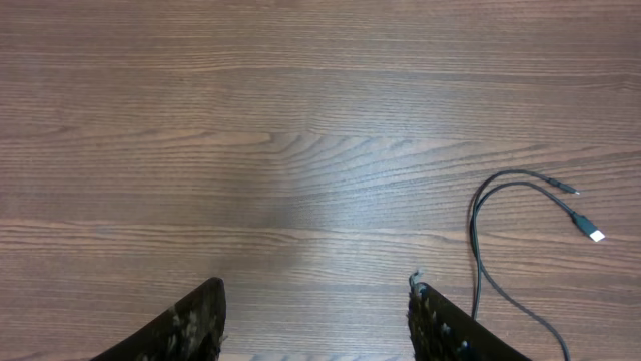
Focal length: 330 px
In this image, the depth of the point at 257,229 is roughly 42 centimeters.
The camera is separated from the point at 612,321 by 43 centimeters.
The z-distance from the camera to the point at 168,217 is 42 centimeters.
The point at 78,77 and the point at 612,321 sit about 78 centimeters from each other.
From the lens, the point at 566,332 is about 43 centimeters away.
